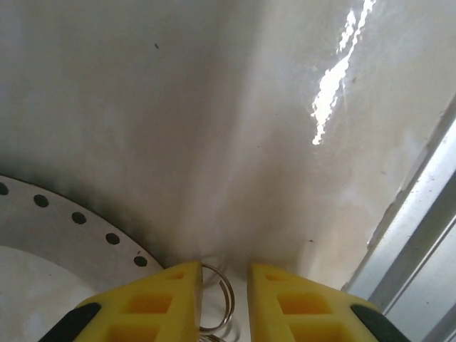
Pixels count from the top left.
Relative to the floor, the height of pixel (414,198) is 0 inches.
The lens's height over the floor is 3 inches.
